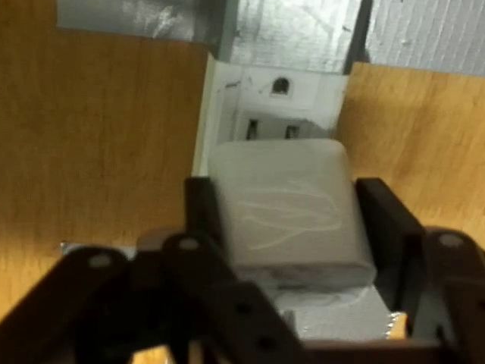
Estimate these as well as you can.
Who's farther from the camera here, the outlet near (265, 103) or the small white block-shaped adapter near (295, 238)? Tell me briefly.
the outlet
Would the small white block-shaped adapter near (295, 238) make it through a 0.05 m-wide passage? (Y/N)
Y
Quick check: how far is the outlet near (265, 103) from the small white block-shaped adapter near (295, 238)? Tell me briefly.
Just about 0.049 m.
